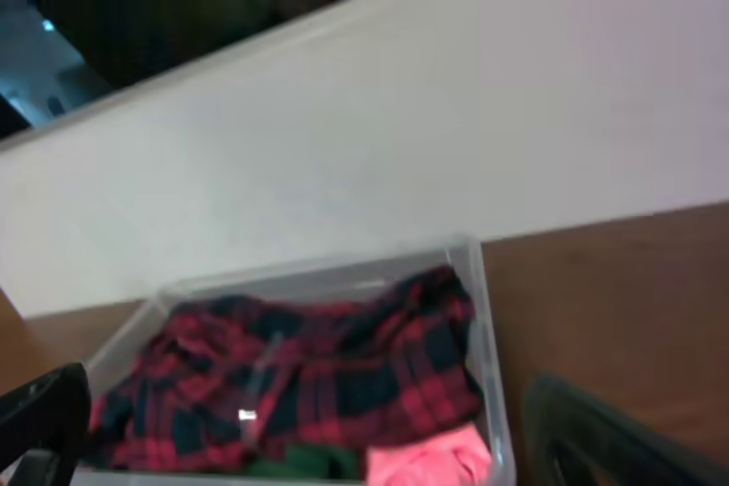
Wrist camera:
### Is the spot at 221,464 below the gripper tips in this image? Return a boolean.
true

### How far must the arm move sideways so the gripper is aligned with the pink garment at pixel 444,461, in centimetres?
right: 9.0 centimetres

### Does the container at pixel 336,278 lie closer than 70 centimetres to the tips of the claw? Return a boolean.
true

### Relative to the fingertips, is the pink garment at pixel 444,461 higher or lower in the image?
lower

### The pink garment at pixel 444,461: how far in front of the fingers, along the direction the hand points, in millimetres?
approximately 124 millimetres

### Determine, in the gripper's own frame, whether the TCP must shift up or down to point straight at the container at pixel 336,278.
down

